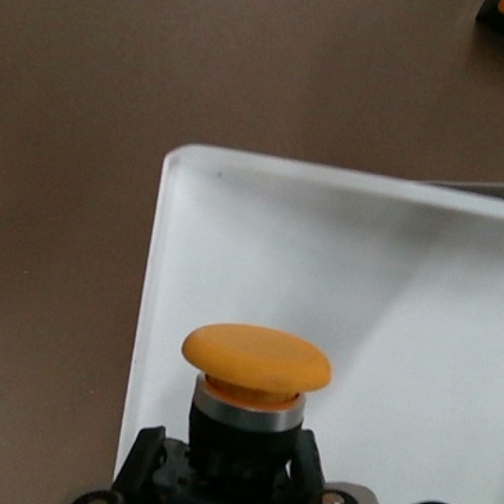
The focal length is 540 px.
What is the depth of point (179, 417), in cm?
21.4
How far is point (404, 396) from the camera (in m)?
0.22
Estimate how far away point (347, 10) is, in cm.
39.7
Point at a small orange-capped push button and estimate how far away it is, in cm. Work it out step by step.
Position in the image: (260, 365)
Endpoints: (182, 347), (328, 381)
Apparent span = sqrt((328 - 182)**2 + (381 - 347)**2) = 150 px
Actual span ~ 3.8 cm
Depth = focal length * actual span / apparent span = 540 * 3.8 / 150 = 13.7 cm
